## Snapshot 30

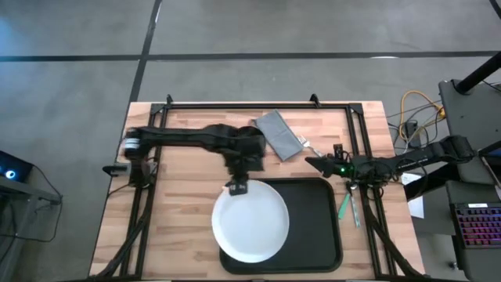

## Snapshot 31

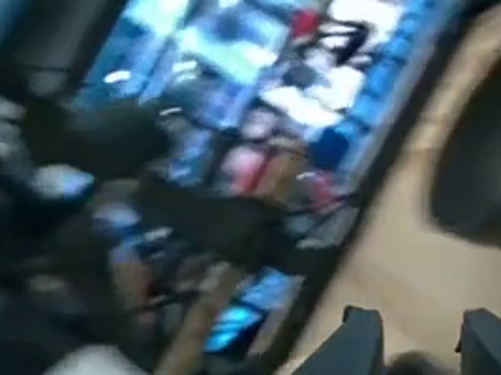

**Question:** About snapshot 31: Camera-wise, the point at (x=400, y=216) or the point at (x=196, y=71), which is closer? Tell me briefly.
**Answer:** That's the point at (x=400, y=216).

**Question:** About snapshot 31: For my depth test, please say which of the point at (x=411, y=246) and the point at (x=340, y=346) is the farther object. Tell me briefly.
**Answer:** The point at (x=411, y=246) is more distant.

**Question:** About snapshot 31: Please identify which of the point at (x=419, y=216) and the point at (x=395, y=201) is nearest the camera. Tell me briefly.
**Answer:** Going with the point at (x=419, y=216).

